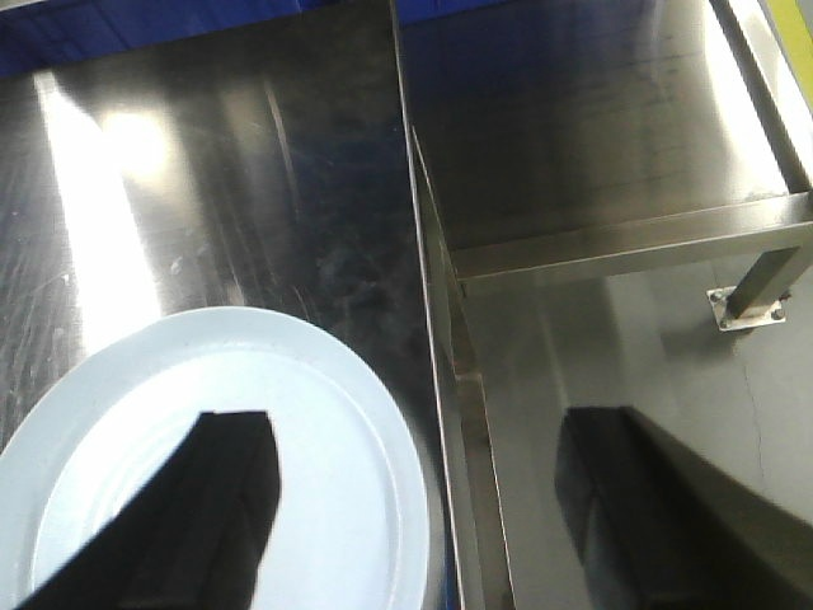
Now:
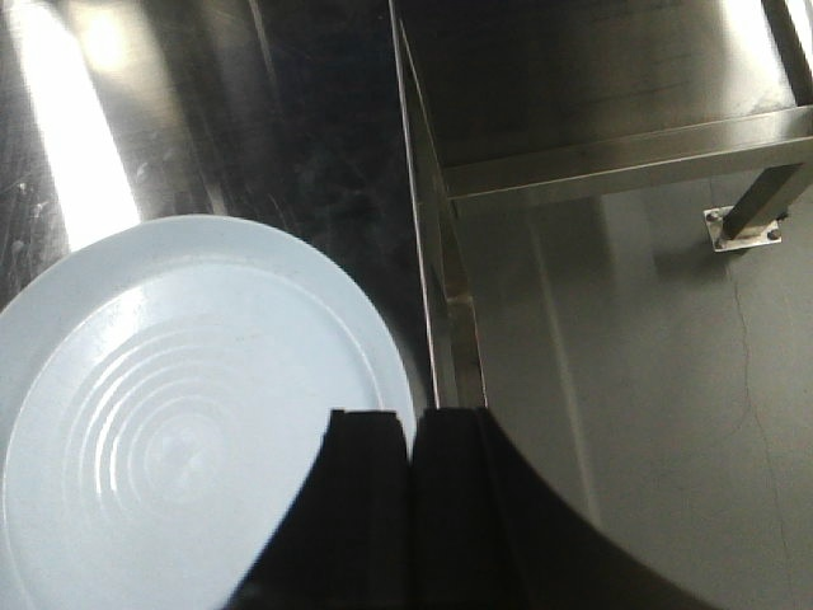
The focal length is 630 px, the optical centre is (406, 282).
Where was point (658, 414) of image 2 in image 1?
hidden
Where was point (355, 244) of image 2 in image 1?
[371, 332]
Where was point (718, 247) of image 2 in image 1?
[723, 326]
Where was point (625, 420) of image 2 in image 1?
hidden
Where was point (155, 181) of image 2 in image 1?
[189, 273]
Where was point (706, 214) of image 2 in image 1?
[710, 294]
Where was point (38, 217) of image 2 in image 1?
[78, 307]
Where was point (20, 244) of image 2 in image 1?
[61, 331]
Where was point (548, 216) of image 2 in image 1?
[554, 295]
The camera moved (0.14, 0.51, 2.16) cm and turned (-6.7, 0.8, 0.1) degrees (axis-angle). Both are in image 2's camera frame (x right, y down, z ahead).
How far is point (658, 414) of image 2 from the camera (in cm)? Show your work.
In image 1: hidden, so can't triangulate
Estimated depth ≈ 95.6 cm
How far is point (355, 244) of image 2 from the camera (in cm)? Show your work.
In image 1: (371, 332)
Lens distortion: small
Without the rotation = (371, 332) rotated by (6.7, -0.8, -0.1) degrees = (362, 258)
Parallax in y = 258 − 244 = 14 px
Pixels from centre = 258 − 282 = -24 px
Depth = (focal length × move down − pixels from centre × move ahead) ÷ parallax = (630 × 0.51 − (-24) × 2.16) ÷ 14 = (321.3 − (-51.84)) ÷ 14 = 373.14 ÷ 14 = 26.7 cm
